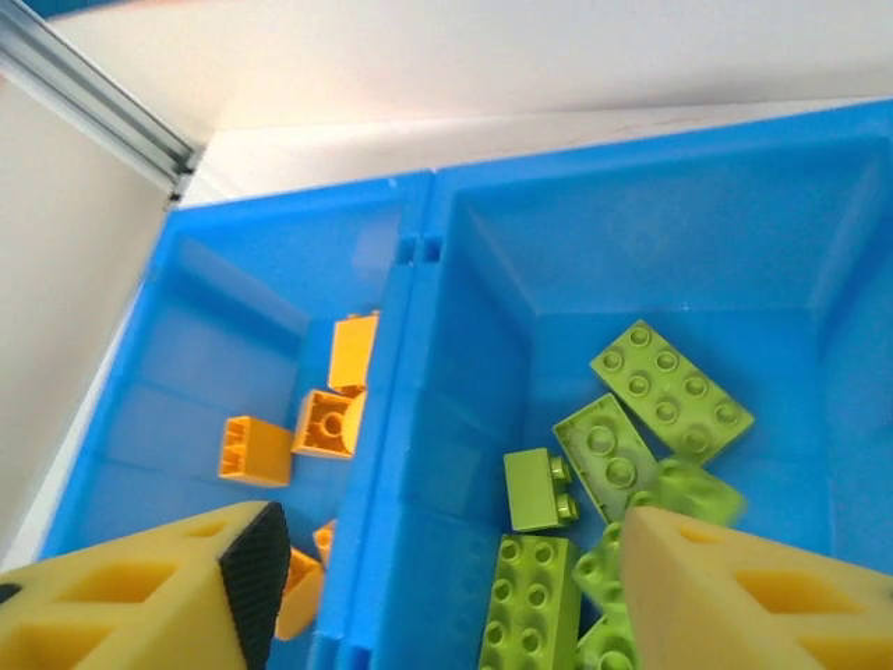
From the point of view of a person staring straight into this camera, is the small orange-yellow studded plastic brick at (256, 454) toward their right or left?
right
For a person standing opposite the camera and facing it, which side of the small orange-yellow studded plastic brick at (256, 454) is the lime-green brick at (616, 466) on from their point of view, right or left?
left
